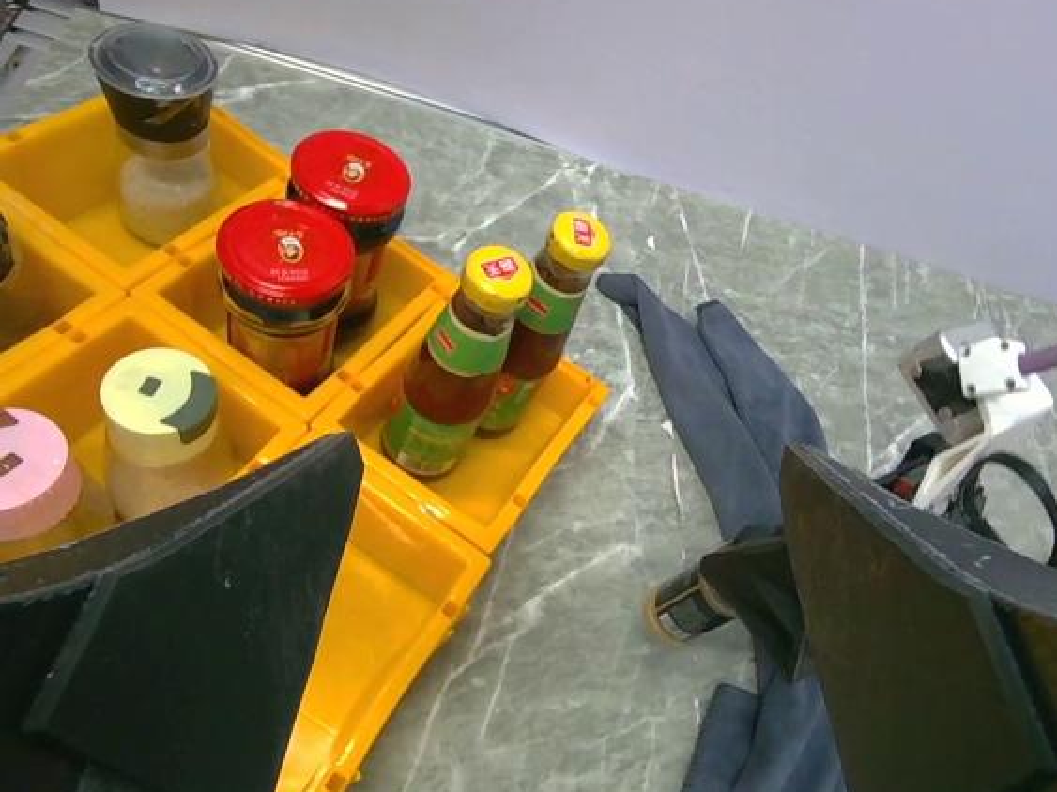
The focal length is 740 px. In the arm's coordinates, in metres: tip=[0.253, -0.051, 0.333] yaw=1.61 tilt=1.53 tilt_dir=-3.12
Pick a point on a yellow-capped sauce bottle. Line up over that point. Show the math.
Yellow-capped sauce bottle: at (573, 252)
Where the gripper would land: (372, 704)
Error right in the image ≈ 0.044 m
Error up in the image ≈ 0.193 m
Image right, in the arm's axes = (cos(yaw), sin(yaw)) = (cos(1.61), sin(1.61)) = (-0.039, 0.999)
Image up, in the arm's axes = (-sin(yaw), cos(yaw)) = (-0.999, -0.039)
Move = error right × image right + error up × image up = 0.044 × (-0.039, 0.999) + 0.193 × (-0.999, -0.039) = (-0.195, 0.036) m
New position = tip + move = (0.253, -0.051) + (-0.195, 0.036) = (0.058, -0.015) m
Distance to move = √((-0.195)² + 0.036²) = 0.198 m
Lined up before moving (within 0.02 m)? 0.198 ≥ 0.02, so no
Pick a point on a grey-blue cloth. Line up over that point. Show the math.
Grey-blue cloth: at (765, 759)
Where the gripper would land: (372, 704)
Error right in the image ≈ 0.243 m
Error up in the image ≈ 0.001 m
Image right, in the arm's axes = (cos(yaw), sin(yaw)) = (cos(1.61), sin(1.61)) = (-0.039, 0.999)
Image up, in the arm's axes = (-sin(yaw), cos(yaw)) = (-0.999, -0.039)
Move = error right × image right + error up × image up = 0.243 × (-0.039, 0.999) + 0.001 × (-0.999, -0.039) = (-0.010, 0.243) m
New position = tip + move = (0.253, -0.051) + (-0.010, 0.243) = (0.243, 0.192) m
Distance to move = √((-0.010)² + 0.243²) = 0.243 m
Lined up before moving (within 0.02 m)? 0.243 ≥ 0.02, so no
